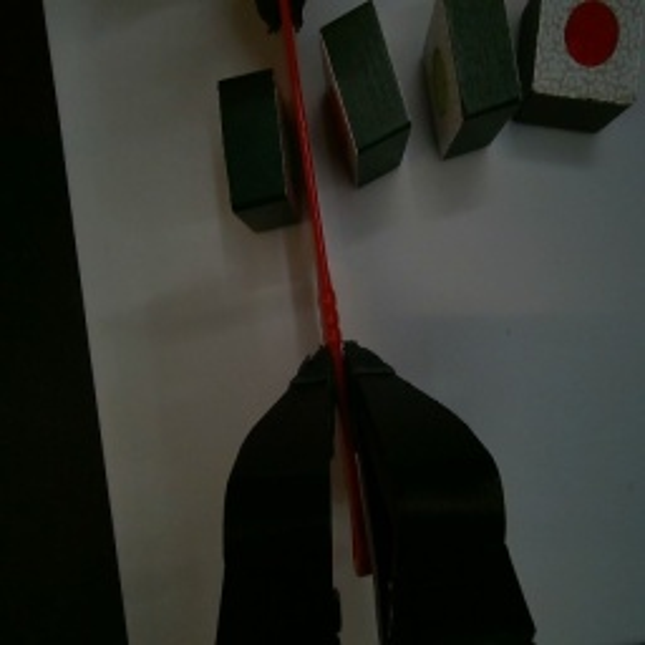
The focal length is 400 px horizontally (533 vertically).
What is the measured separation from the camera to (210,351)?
15.2 centimetres

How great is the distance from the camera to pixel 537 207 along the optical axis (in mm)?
143

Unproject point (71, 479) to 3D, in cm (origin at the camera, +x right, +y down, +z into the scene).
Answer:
(-10.3, 4.7, 15.8)

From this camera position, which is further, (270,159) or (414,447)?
(270,159)

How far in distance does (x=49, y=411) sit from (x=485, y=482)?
0.165 m

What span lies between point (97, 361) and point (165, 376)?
0.028m

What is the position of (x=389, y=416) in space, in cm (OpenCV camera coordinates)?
(1.5, 1.6, 9.2)

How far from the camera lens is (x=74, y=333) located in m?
0.158

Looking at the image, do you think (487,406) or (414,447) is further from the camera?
(487,406)

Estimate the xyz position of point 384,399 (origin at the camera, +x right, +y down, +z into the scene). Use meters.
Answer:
(0.015, 0.014, 0.099)

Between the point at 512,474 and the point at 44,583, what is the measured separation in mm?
190

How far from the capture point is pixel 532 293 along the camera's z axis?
0.473 feet

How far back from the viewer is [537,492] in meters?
0.148

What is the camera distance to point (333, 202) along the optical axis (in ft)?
0.499

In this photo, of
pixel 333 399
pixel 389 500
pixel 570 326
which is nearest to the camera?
pixel 389 500

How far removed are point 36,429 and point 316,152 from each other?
0.140 metres

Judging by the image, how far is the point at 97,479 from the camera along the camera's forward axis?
0.516 feet

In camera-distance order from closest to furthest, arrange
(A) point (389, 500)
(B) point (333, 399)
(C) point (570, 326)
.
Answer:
(A) point (389, 500) → (B) point (333, 399) → (C) point (570, 326)

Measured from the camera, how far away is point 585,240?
0.466 ft

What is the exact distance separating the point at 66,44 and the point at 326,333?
0.448ft

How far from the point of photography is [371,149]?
122 millimetres

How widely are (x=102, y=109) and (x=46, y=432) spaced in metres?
0.100

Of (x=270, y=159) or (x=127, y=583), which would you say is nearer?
(x=270, y=159)
